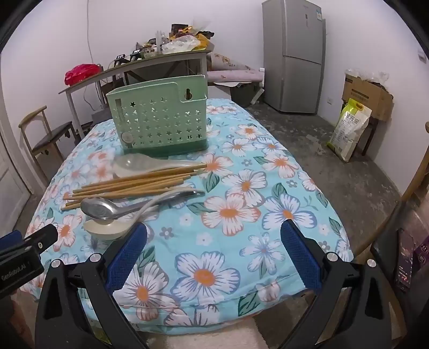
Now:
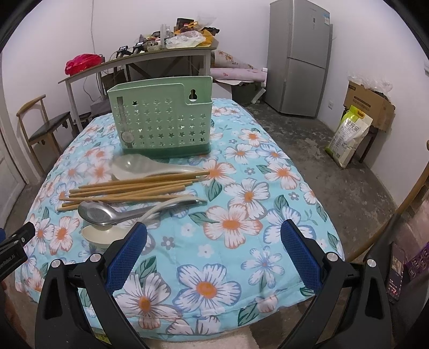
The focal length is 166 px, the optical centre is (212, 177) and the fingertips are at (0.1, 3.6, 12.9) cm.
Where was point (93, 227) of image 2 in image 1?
[95, 221]
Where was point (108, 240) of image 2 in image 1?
[110, 232]
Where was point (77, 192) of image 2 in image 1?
[80, 191]
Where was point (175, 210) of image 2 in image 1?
[174, 202]
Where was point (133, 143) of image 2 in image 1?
[133, 143]
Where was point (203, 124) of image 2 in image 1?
[199, 120]
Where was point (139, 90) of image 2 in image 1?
[136, 91]
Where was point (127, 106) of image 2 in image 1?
[125, 108]
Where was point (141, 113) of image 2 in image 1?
[139, 113]
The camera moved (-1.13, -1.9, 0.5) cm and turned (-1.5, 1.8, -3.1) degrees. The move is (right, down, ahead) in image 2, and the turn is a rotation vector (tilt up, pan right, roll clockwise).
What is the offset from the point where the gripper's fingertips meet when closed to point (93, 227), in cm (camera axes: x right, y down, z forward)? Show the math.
Match in image 1: (95, 221)
Lens distortion: too large to triangulate
Depth by eye ≈ 16.7 cm
Right of the camera ≈ -15.6 cm
Down from the camera ≈ 6.5 cm
From the fingertips = (right, down, depth) - fingertips = (-15.6, 6.5, 16.7) - (0.1, 3.6, 12.9) = (-15.7, 2.9, 3.8) cm
Would closing now pinch that exact spot? no
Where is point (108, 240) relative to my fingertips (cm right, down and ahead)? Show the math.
Match in image 1: (110, 232)
Lens distortion: too large to triangulate
Depth by eye ≈ 15.8 cm
Right of the camera ≈ -12.3 cm
Down from the camera ≈ 7.4 cm
From the fingertips = (right, down, depth) - fingertips = (-12.3, 7.4, 15.8) - (0.1, 3.6, 12.9) = (-12.4, 3.8, 2.9) cm
Would closing now pinch that exact spot? no
